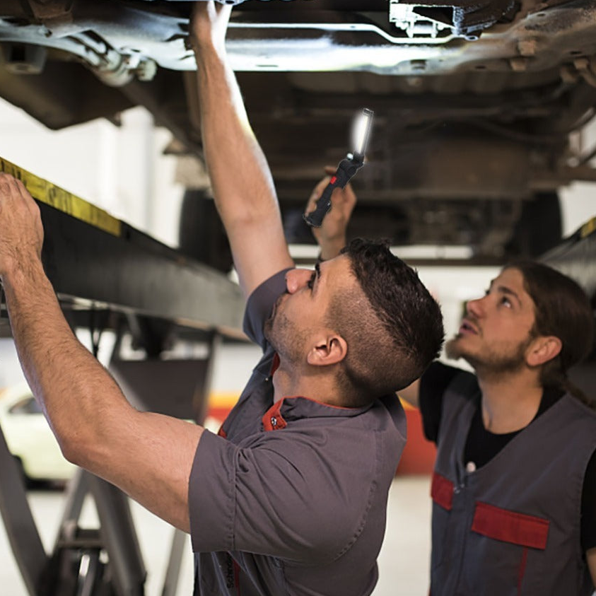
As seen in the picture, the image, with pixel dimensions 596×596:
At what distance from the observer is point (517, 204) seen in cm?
435

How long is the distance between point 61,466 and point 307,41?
6464 millimetres

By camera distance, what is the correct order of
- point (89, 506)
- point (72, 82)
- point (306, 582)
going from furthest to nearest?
point (89, 506) → point (72, 82) → point (306, 582)

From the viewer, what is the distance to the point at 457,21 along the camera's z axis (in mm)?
1501

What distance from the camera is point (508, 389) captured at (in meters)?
2.13

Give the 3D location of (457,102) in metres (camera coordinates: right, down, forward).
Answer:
(0.58, -0.71, 2.98)

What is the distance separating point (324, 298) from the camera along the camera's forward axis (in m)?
1.61

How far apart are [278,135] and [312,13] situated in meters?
1.88

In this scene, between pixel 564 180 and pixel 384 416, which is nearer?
pixel 384 416

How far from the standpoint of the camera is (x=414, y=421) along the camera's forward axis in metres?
8.23

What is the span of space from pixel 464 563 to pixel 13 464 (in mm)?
1175

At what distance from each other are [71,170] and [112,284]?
10.5 meters

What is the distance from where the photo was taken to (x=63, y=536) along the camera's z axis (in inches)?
98.4

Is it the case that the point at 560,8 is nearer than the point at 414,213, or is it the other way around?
the point at 560,8

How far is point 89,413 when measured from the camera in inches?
51.5

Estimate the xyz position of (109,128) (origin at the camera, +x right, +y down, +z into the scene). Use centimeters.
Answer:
(-280, -252, 1232)

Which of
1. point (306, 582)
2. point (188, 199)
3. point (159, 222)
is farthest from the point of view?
point (159, 222)

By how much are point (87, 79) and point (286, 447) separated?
186 centimetres

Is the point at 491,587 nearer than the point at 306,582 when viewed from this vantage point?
No

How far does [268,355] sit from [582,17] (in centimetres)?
98

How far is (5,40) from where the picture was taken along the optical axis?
6.04ft

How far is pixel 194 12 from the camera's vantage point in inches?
68.4

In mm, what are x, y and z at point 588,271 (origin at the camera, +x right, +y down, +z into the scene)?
(766, -71, 2170)
